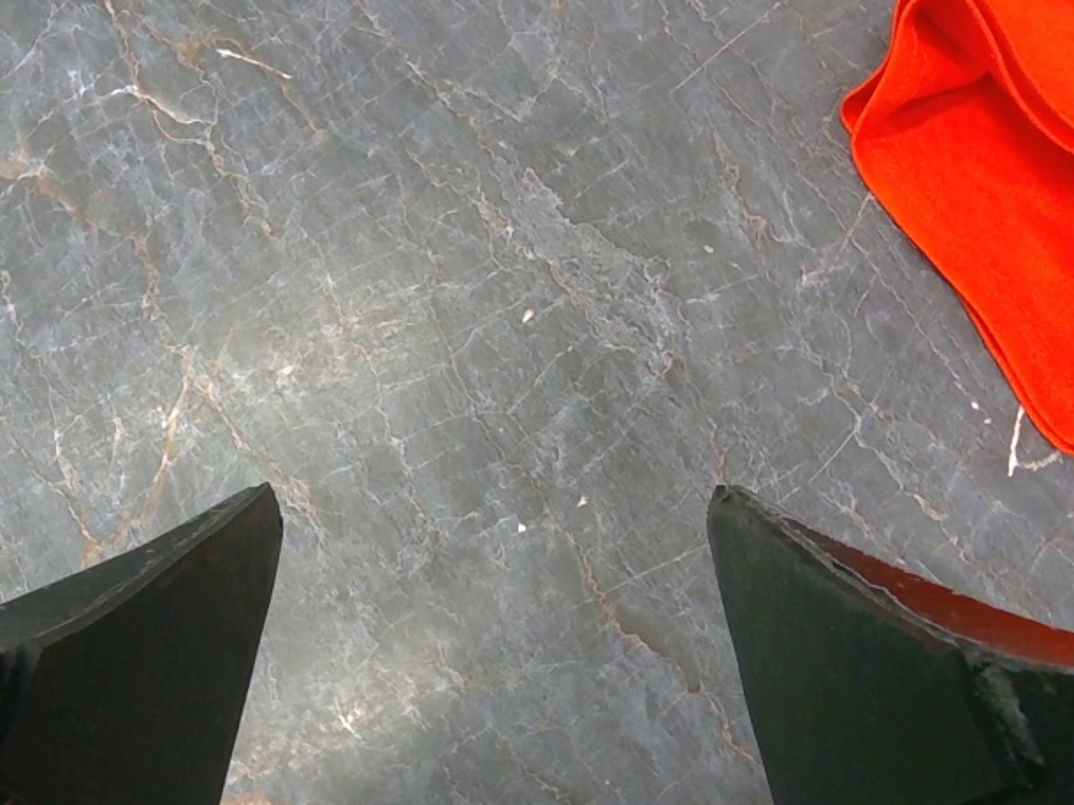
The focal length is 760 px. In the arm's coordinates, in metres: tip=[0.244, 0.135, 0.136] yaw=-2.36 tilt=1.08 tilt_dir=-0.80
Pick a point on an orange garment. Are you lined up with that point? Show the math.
Orange garment: pixel (1044, 118)
Spot straight below the gripper: (494, 528)
Gap right in the image ≈ 0.197 m
Gap up in the image ≈ 0.141 m
Image right, in the arm's axes = (cos(yaw), sin(yaw)) = (cos(-2.36), sin(-2.36)) = (-0.710, -0.704)
Image up, in the arm's axes = (-sin(yaw), cos(yaw)) = (0.704, -0.710)
Move = gap right × image right + gap up × image up = 0.197 × (-0.710, -0.704) + 0.141 × (0.704, -0.710) = (-0.041, -0.239) m
New position = tip + move = (0.244, 0.135) + (-0.041, -0.239) = (0.203, -0.104) m
Length of the move = √((-0.041)² + (-0.239)²) = 0.242 m
Lined up (within 0.02 m)? 0.242 ≥ 0.02, so no
